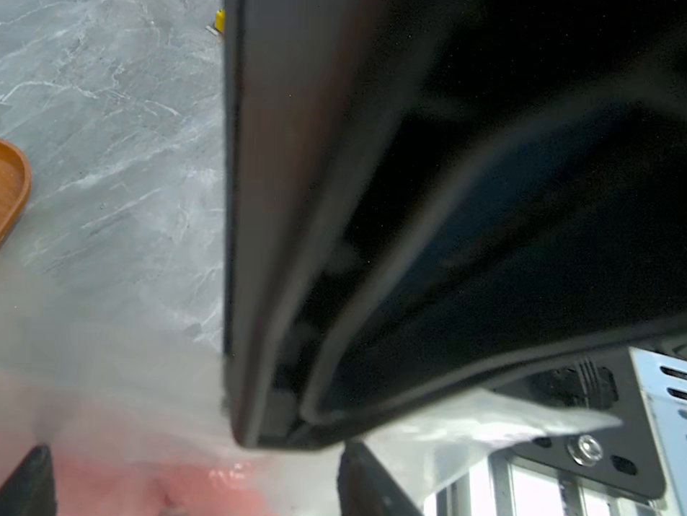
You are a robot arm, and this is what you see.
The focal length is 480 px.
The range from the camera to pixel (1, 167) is 9.8in.
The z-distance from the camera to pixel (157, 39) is 13.8in.
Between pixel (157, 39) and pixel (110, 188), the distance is 6.0in.
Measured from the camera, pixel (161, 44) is 13.7in away.
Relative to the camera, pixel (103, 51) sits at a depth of 12.9in.
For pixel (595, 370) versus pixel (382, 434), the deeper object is pixel (595, 370).
